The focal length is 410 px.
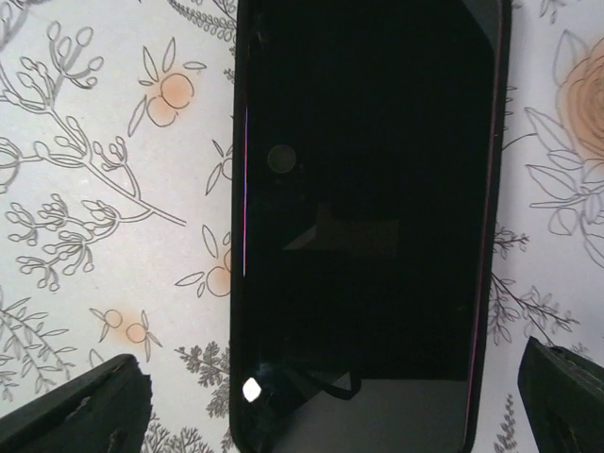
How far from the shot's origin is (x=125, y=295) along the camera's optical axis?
0.14 metres

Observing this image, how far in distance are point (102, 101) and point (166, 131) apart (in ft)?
0.07

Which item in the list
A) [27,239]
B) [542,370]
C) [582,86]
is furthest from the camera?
[27,239]

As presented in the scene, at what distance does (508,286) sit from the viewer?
0.12m

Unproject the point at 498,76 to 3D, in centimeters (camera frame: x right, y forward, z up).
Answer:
(5.8, 11.4, 4.4)

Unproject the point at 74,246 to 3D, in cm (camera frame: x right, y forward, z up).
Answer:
(-7.4, 13.8, -0.7)

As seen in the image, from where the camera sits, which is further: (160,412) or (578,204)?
(160,412)

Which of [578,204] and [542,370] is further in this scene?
[578,204]

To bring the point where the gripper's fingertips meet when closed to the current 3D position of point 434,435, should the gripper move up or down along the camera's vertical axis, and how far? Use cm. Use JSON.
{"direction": "down", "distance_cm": 3.4}

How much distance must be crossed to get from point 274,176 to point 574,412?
3.71 inches

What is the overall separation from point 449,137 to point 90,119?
0.365ft

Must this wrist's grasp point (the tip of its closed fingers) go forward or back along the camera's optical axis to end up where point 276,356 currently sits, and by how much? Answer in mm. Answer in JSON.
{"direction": "forward", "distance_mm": 36}

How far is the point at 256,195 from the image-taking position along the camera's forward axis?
12.4 cm

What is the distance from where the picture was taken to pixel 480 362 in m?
0.13

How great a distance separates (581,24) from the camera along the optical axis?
0.11m

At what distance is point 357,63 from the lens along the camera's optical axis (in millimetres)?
117

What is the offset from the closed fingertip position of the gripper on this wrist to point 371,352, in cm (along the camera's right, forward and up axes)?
(1.3, 3.3, -0.6)

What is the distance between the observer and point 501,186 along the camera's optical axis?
122mm

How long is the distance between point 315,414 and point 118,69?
0.415ft

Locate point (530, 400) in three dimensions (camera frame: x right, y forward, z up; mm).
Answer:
(56, 93, -42)

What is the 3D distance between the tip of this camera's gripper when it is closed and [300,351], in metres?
0.04

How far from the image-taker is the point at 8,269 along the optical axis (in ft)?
0.46

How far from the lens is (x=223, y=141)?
0.423ft

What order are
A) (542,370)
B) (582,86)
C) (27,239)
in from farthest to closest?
(27,239)
(582,86)
(542,370)

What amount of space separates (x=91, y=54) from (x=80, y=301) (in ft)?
0.26

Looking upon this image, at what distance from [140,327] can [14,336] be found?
4.3 centimetres
